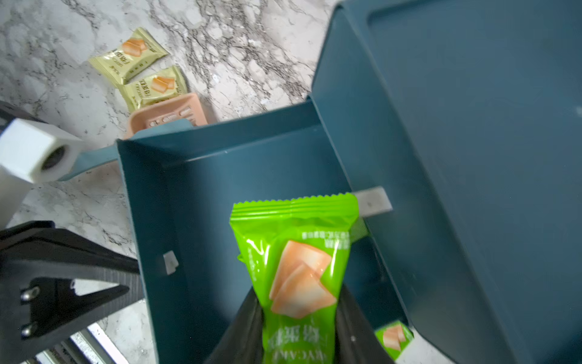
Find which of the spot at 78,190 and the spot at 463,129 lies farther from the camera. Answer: the spot at 78,190
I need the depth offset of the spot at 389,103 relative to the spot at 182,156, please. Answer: -108mm
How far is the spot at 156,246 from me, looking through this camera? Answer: 160mm
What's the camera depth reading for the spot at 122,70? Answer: 287mm
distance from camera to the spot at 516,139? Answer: 96mm
